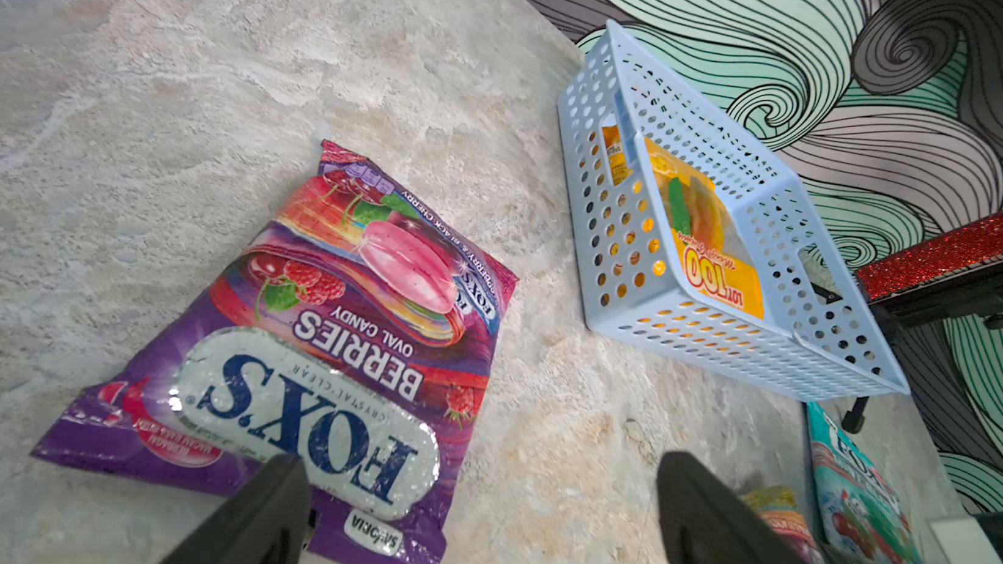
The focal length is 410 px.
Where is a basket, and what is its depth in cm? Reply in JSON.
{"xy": [715, 336], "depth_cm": 28.8}
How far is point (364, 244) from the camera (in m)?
0.185
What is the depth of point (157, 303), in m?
0.159
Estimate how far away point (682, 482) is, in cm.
8.5
